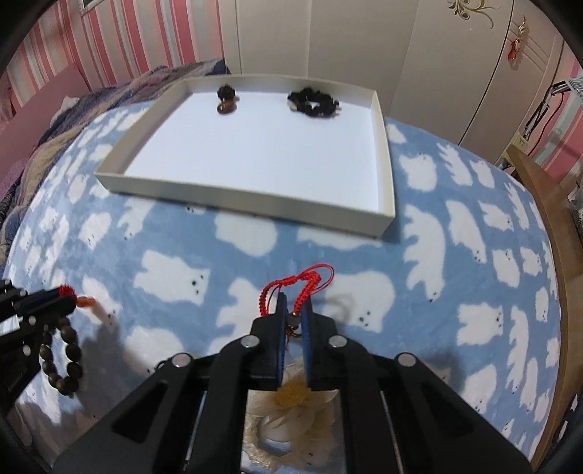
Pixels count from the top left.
From this vantage point, how far off is the point at (x=213, y=117), in inches? Number only.

10.7

Tell me the distance from the viewpoint to the point at (x=278, y=217). I need it in inches. Number only.

7.7

Measure how far the point at (x=411, y=105) and the point at (x=278, y=217) are from each other. I need it in inches. Number only.

39.1

Estimate the camera's range to the point at (x=395, y=302). I need it in inches. Number only.

6.5

